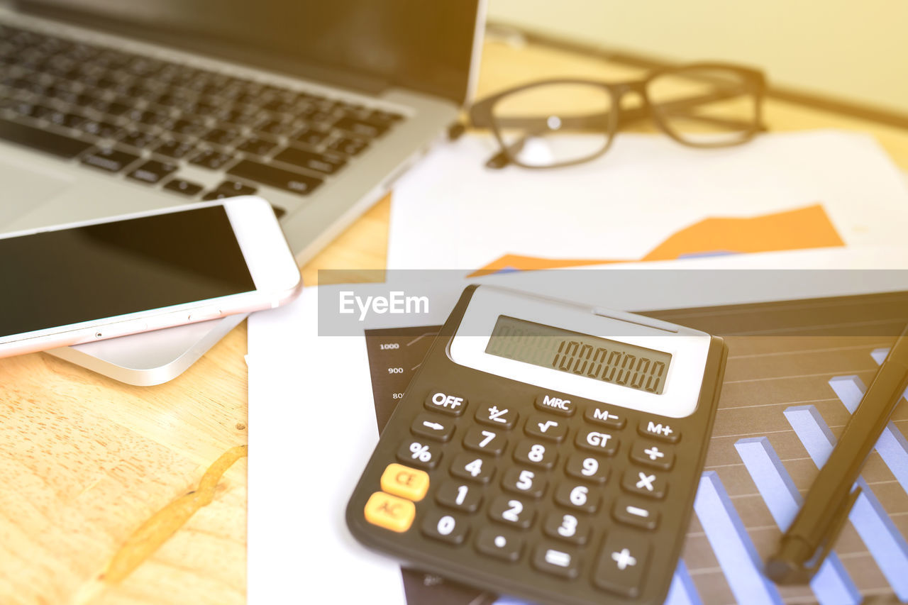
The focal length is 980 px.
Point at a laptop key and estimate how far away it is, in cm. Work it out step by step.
Position in the image: (275, 177)
Edge pixels: (230, 168), (317, 186)
Apparent size = √((317 − 230)² + (186 − 168)²) = 89 px
Actual size ≈ 3.8 cm
Depth = focal length × actual size / apparent size = 980 × 3.8 / 89 = 41.8 cm
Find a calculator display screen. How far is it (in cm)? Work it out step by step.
Position in the image: (580, 353)
Edge pixels: (491, 335), (665, 374)
Apparent size = √((665 − 491)² + (374 − 335)²) = 178 px
Actual size ≈ 6.2 cm
Depth = focal length × actual size / apparent size = 980 × 6.2 / 178 = 34.1 cm
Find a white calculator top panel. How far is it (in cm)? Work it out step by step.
Position in the image: (590, 328)
Edge pixels: (460, 324), (703, 375)
Apparent size = √((703 − 460)² + (375 − 324)²) = 248 px
Actual size ≈ 8.7 cm
Depth = focal length × actual size / apparent size = 980 × 8.7 / 248 = 34.4 cm
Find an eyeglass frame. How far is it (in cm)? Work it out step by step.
Position in the image: (616, 110)
Edge pixels: (472, 125), (764, 94)
Apparent size = √((764 − 472)² + (125 − 94)²) = 294 px
Actual size ≈ 14.4 cm
Depth = focal length × actual size / apparent size = 980 × 14.4 / 294 = 48.0 cm
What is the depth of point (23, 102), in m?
0.47
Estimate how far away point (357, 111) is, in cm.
46.5
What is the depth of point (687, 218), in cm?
43.3
